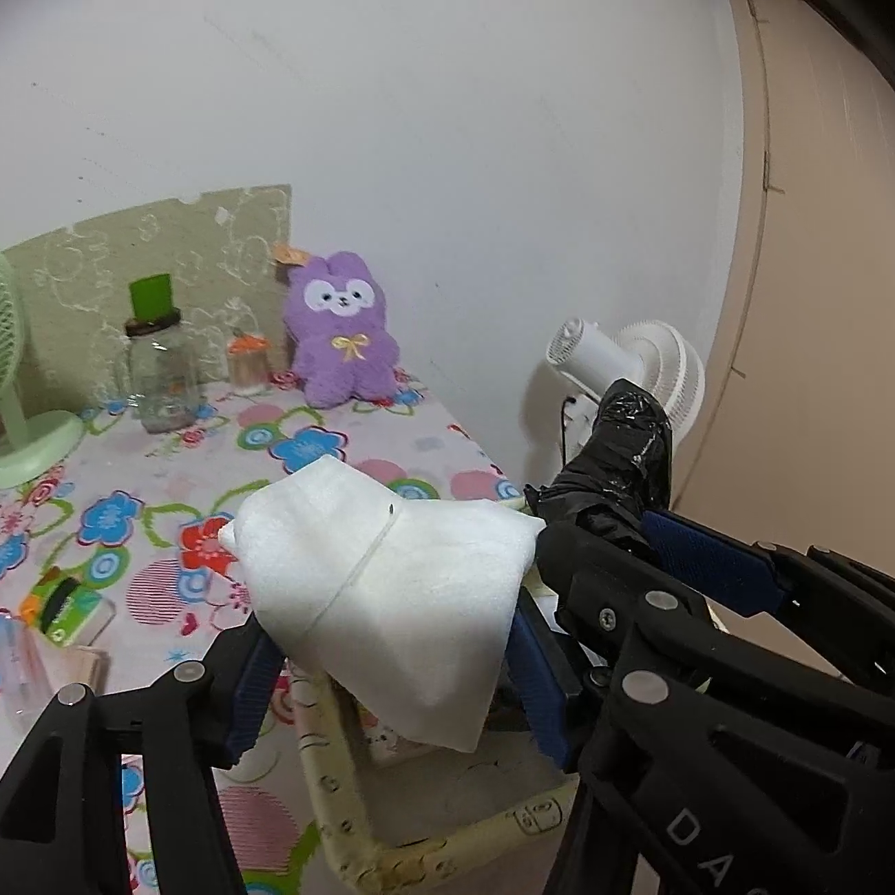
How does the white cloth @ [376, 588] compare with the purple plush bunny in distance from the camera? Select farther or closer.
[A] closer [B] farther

[A]

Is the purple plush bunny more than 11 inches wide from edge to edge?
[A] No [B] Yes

[A]

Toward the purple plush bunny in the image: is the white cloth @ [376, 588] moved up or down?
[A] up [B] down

[A]

